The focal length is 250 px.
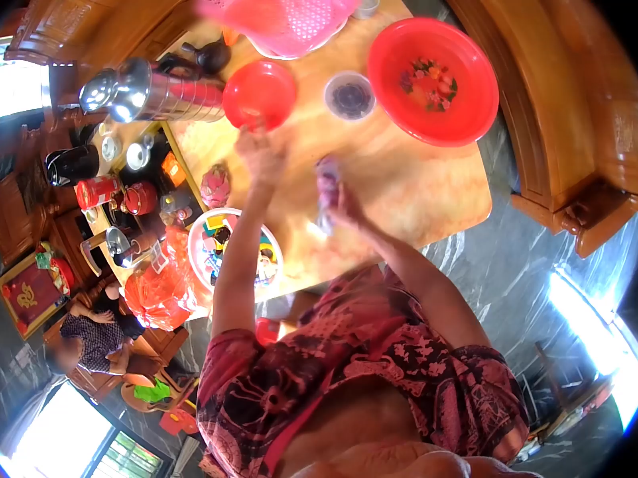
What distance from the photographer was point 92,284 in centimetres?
121.3

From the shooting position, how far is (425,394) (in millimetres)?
192

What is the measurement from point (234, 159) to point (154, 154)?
30.6 centimetres

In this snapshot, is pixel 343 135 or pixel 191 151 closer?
pixel 343 135

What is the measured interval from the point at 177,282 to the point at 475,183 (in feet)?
3.22

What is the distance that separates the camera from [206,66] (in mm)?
477

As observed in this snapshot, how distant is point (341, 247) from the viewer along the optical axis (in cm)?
68.0

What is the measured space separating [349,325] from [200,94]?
1.777 feet

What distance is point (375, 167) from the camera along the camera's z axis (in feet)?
1.90

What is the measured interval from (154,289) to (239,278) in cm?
58.8

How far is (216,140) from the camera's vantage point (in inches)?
23.36

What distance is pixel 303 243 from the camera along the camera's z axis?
27.38 inches

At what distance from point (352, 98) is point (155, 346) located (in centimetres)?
201.5

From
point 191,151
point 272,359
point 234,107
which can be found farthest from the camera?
point 191,151

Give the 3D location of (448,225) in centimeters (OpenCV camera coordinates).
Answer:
(35.7, -3.6, 61.1)

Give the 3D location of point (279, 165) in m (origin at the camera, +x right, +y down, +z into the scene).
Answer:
(-0.075, -0.140, 0.448)

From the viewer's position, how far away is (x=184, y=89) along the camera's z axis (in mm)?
365

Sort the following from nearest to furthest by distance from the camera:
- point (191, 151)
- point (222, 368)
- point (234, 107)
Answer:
point (222, 368) → point (234, 107) → point (191, 151)

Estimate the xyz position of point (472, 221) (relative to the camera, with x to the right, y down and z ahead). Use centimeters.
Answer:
(44.0, -5.1, 60.3)

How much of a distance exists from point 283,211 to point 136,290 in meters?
0.67

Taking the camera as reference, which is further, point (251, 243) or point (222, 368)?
point (251, 243)

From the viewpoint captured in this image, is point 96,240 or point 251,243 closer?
point 251,243

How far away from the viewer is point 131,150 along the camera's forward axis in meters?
0.59
